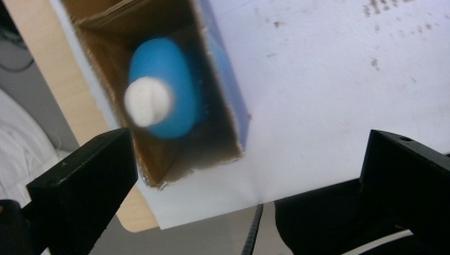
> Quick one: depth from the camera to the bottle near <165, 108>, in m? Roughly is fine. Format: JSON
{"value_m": 0.16}
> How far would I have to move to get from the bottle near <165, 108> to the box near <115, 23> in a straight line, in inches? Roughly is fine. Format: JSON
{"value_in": 4}
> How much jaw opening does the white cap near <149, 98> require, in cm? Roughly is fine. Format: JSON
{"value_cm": 3}
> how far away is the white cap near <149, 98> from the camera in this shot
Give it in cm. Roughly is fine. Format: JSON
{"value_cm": 15}
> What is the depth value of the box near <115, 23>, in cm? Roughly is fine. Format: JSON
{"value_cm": 20}
